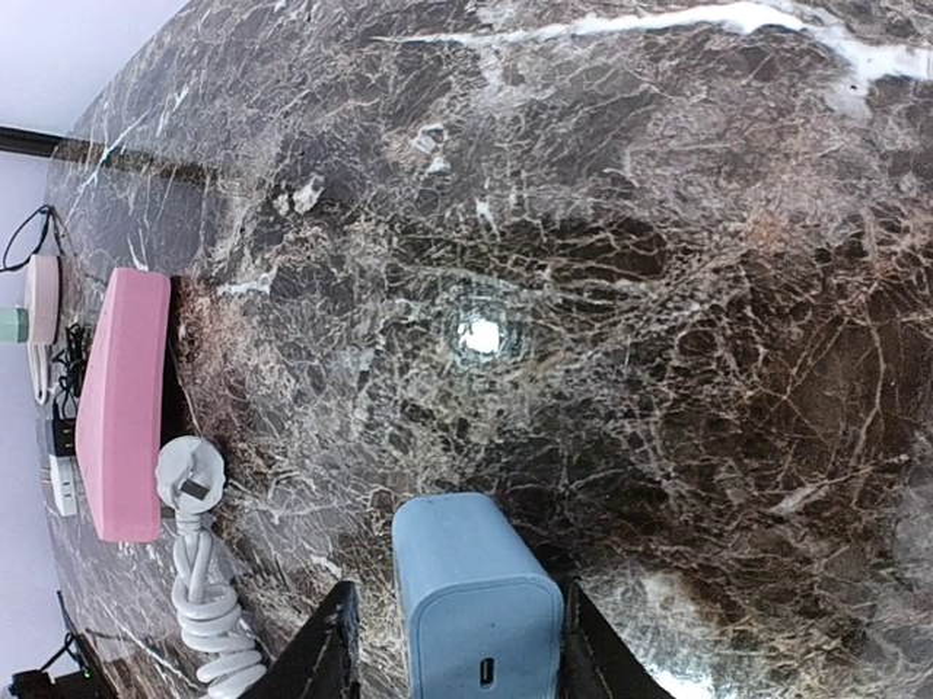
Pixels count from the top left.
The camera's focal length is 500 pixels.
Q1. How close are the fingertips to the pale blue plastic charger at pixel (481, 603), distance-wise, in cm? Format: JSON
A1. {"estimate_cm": 1.7}

